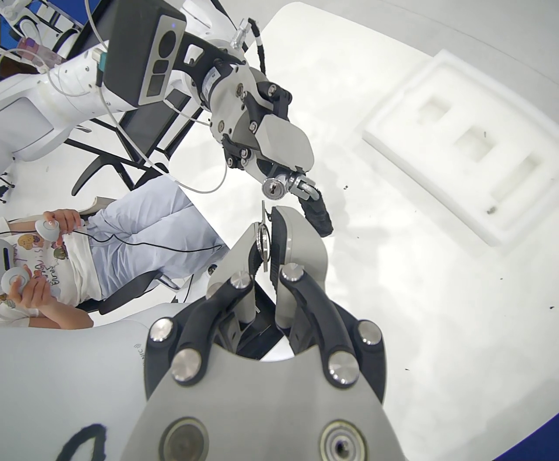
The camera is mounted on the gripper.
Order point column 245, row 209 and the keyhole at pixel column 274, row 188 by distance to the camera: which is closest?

the keyhole at pixel column 274, row 188

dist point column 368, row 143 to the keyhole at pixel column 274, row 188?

13.9 in

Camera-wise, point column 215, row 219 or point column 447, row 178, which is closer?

point column 447, row 178

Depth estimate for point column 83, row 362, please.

9.7 in

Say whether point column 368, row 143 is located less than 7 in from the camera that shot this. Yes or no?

no

